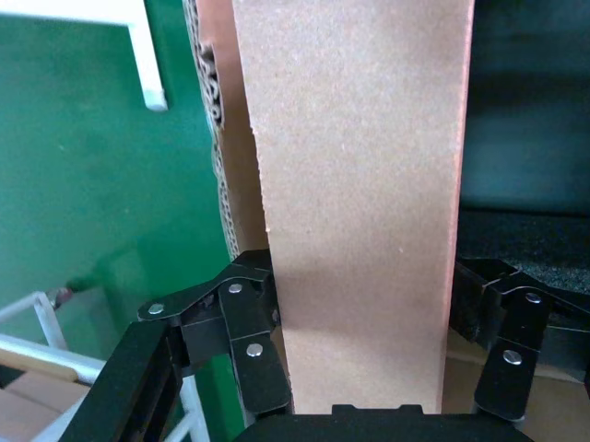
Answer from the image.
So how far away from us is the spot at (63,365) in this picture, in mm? 1272 millimeters
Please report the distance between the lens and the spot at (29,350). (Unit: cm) 137.1 centimeters
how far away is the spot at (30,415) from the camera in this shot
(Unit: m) 1.130 meters
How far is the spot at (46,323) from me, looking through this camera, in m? 1.859 meters
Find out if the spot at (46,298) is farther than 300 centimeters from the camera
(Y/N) N
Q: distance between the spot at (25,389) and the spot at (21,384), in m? 0.038 meters
